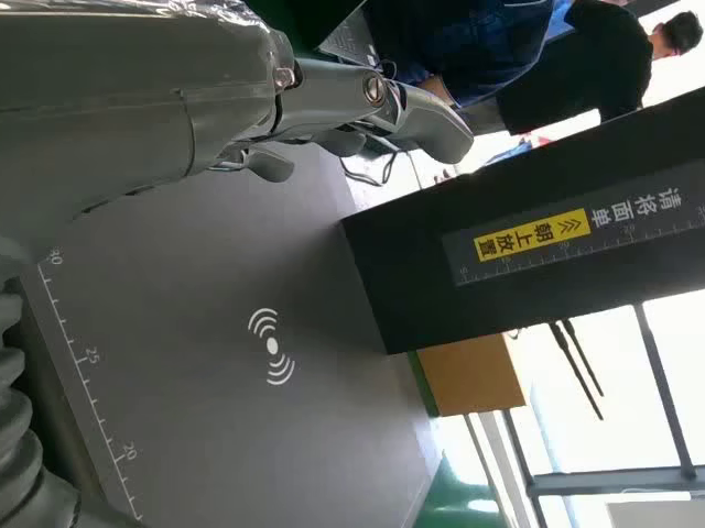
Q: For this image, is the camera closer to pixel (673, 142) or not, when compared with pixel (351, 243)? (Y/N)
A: Y
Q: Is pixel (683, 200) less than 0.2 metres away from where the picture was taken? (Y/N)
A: N
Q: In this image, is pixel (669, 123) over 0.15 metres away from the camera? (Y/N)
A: Y
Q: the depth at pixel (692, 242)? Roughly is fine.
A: 0.35 metres
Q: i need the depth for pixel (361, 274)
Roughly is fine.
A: 0.48 metres
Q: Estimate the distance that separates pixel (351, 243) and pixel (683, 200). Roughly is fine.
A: 0.27 metres
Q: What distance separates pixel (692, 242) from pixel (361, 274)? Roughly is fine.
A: 0.27 metres
